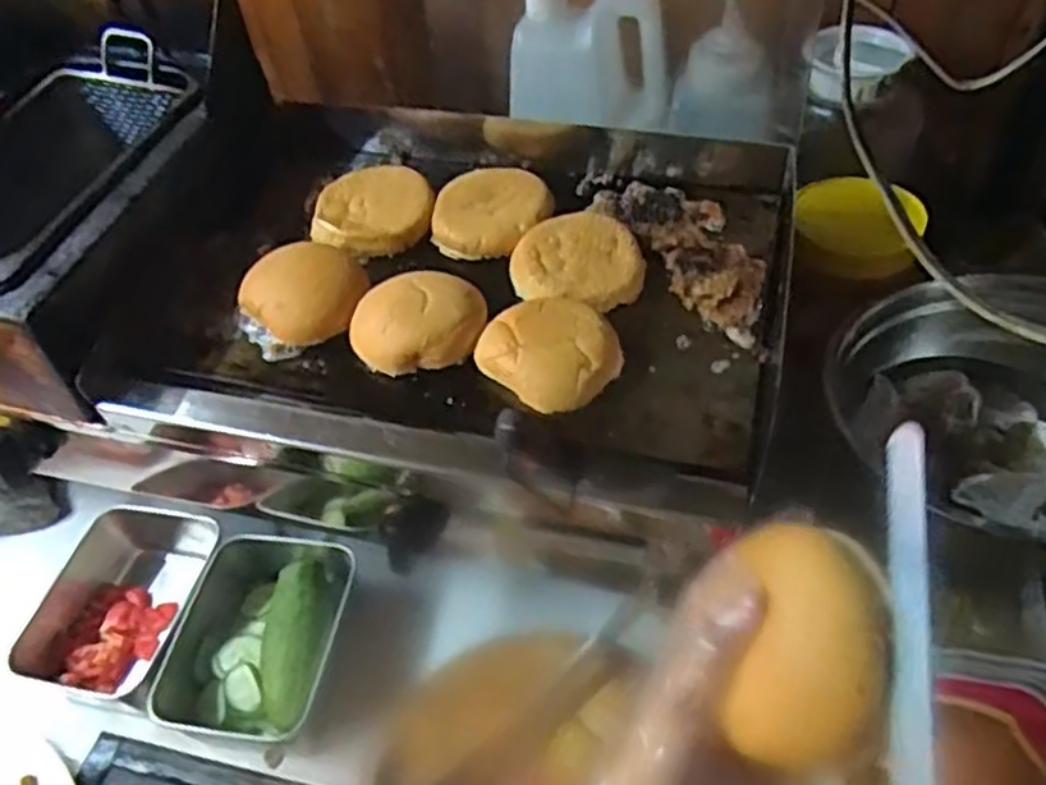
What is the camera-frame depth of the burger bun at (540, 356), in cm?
53.1
